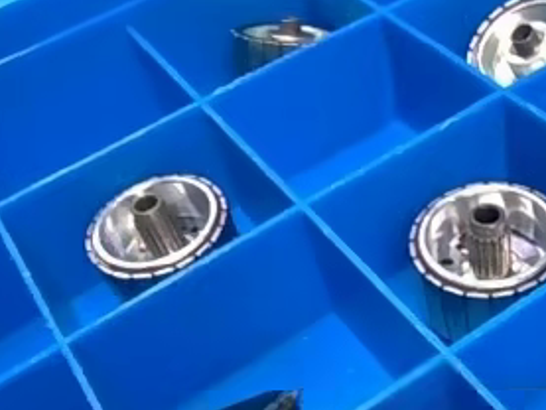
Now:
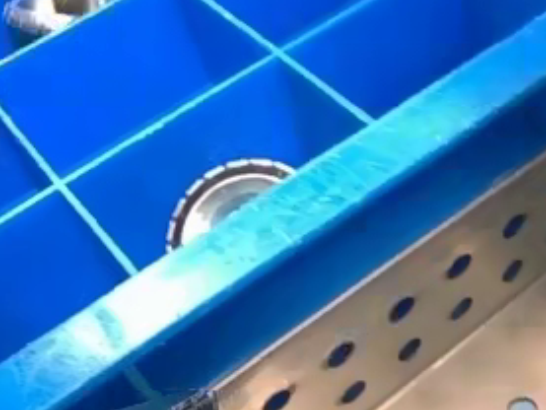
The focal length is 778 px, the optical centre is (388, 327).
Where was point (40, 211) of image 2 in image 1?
out of view
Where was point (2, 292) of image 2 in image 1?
out of view
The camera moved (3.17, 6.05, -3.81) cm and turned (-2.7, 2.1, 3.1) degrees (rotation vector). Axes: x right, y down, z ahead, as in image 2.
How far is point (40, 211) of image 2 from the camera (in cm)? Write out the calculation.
Match in image 1: out of view, so can't triangulate
Depth by eye ≈ 16.3 cm
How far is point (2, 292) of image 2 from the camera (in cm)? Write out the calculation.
Match in image 1: out of view, so can't triangulate
Depth by eye ≈ 16.8 cm
